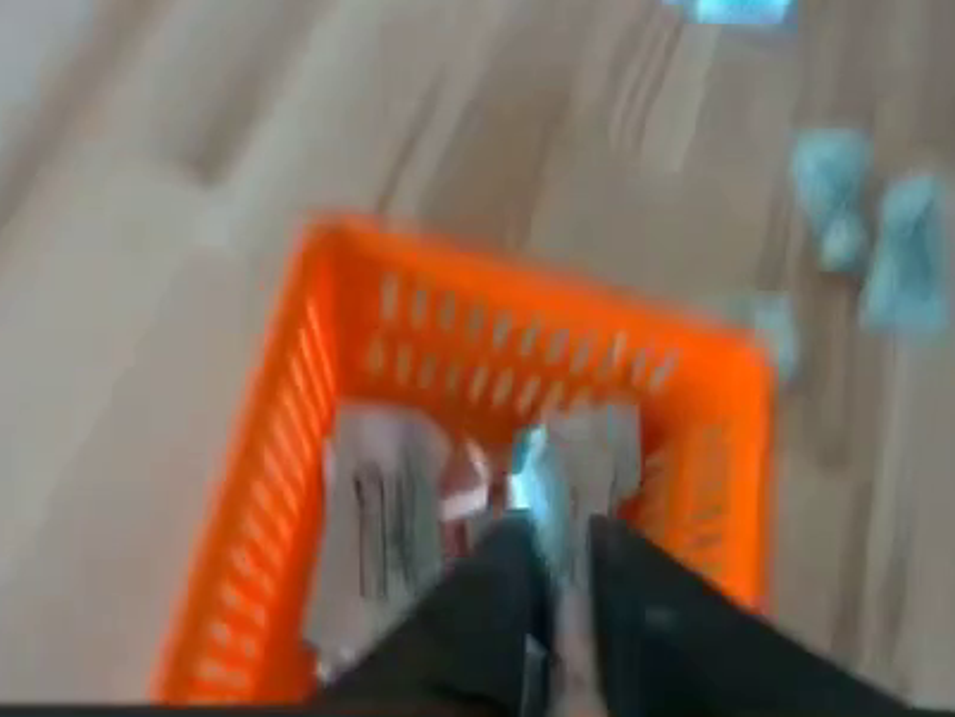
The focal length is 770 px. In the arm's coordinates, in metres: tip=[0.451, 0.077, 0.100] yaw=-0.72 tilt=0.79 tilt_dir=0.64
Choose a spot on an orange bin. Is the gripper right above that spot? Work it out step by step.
Orange bin: at (463, 334)
Where the gripper would land: (457, 650)
Offset right in the picture ≈ -0.007 m
Offset up in the picture ≈ 0.071 m
Picture right, in the arm's axes = (cos(yaw), sin(yaw)) = (cos(-0.72), sin(-0.72)) = (0.752, -0.659)
Picture up, in the arm's axes = (-sin(yaw), cos(yaw)) = (0.659, 0.752)
Move = offset right × picture right + offset up × picture up = -0.007 × (0.752, -0.659) + 0.071 × (0.659, 0.752) = (0.042, 0.058) m
Goal = tip + move = (0.451, 0.077) + (0.042, 0.058) = (0.493, 0.135) m
Distance to move = √(0.042² + 0.058²) = 0.072 m
Lined up (within 0.02 m)? 0.072 ≥ 0.02, so no
